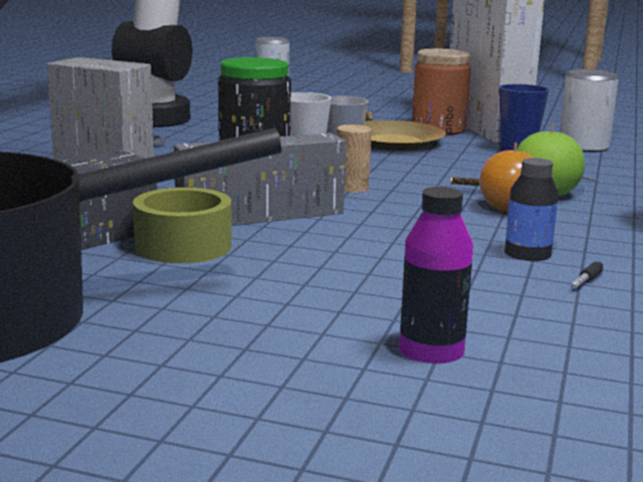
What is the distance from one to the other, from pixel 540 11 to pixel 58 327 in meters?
0.909

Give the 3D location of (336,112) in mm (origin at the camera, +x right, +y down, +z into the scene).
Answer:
(19, -171, 1253)

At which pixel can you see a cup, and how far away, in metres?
[520, 112], 1.309 metres

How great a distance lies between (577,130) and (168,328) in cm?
81.2

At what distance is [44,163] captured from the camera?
0.804 metres

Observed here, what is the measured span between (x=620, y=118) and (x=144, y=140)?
0.877 metres

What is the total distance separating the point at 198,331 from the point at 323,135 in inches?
14.52

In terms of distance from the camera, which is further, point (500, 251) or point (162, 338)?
point (500, 251)

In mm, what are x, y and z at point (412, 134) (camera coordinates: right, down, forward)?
(138, -162, 1420)

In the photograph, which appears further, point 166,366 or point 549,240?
point 549,240

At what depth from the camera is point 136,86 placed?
1079 mm

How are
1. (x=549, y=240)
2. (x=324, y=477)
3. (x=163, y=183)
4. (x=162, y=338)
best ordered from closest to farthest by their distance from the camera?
(x=324, y=477), (x=162, y=338), (x=549, y=240), (x=163, y=183)

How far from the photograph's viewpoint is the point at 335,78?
6.298 ft

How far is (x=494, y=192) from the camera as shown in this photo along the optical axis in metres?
1.050

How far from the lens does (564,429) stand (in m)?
0.621

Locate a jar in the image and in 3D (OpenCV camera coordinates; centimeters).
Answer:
[442, 89], at (18.2, -22.8, 141.5)

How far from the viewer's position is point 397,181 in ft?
3.906

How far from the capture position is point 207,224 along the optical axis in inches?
35.04

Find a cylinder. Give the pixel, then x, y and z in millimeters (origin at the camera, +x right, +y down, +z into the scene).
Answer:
(357, 157), at (43, -100, 1120)

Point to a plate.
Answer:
[402, 134]

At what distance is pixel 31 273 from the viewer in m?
0.688
